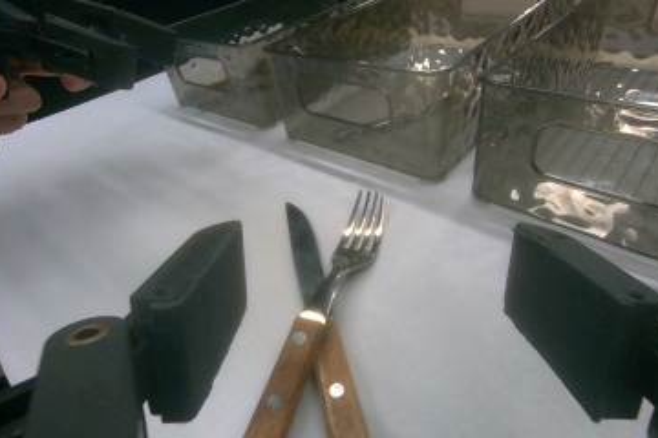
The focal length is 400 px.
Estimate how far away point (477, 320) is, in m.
0.186
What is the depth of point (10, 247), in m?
0.276
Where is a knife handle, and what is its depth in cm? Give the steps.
Location: (333, 389)
Opposite edges: (319, 386), (351, 377)
Span in the image = sqrt((351 - 319)^2 + (386 - 377)^2) = 33 px
True span ≈ 1.3 cm
Distance from the camera = focal length * true span / span in the image = 400 * 1.3 / 33 = 15.8 cm
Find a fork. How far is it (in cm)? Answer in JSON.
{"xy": [355, 254], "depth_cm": 22.6}
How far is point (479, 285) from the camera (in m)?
0.201
